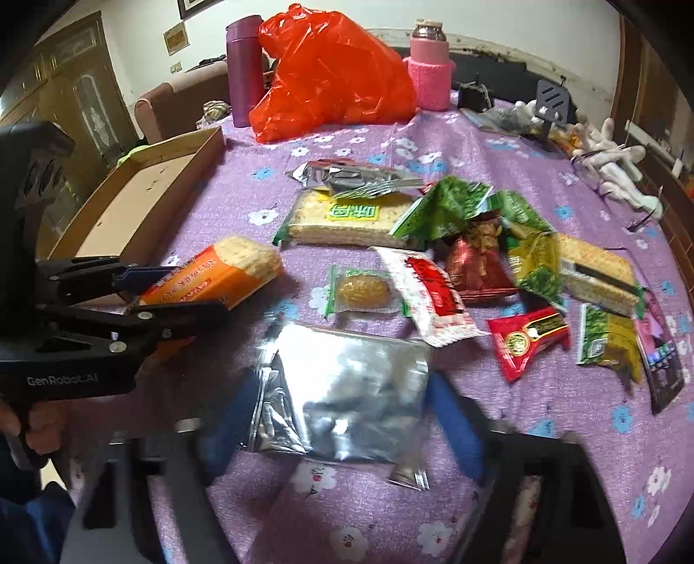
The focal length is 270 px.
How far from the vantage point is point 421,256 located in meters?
0.148

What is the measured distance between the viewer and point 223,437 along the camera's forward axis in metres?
0.068

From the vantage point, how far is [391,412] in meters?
0.098

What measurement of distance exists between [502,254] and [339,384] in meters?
0.138

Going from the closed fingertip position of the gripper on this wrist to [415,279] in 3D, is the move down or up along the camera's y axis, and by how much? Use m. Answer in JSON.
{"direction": "up", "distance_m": 0.047}

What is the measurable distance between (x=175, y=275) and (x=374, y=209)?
14.0cm

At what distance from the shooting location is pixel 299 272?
0.583 ft

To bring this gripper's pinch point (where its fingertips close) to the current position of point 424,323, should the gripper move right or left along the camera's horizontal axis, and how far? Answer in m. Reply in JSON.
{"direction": "right", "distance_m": 0.036}

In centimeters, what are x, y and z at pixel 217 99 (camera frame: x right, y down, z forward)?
(-72.3, -115.2, 108.4)

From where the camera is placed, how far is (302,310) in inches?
6.29

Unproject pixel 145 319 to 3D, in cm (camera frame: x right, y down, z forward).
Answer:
(-8.7, 0.9, 9.4)

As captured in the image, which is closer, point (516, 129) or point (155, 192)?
point (155, 192)

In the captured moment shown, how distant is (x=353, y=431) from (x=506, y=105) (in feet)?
2.239

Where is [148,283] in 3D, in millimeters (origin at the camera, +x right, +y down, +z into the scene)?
(-130, -11, 145)

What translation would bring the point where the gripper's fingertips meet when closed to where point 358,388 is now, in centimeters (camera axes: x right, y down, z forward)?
(0.5, -0.1, -2.7)

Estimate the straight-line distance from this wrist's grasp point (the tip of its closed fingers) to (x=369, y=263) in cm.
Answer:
7.9

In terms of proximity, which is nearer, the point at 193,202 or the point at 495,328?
the point at 495,328

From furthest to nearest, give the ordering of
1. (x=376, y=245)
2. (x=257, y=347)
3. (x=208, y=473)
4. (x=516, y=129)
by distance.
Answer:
(x=516, y=129), (x=376, y=245), (x=257, y=347), (x=208, y=473)

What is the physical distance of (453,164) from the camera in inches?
9.56

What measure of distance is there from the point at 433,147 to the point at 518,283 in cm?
21.4

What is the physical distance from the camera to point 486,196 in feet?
0.441

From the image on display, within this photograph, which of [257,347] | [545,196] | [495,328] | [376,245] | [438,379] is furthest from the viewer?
[545,196]

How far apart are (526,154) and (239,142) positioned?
419 mm

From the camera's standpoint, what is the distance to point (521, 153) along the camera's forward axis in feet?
0.876

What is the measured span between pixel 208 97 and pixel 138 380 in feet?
5.262

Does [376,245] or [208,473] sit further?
[376,245]

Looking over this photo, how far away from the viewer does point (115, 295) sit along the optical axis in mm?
170
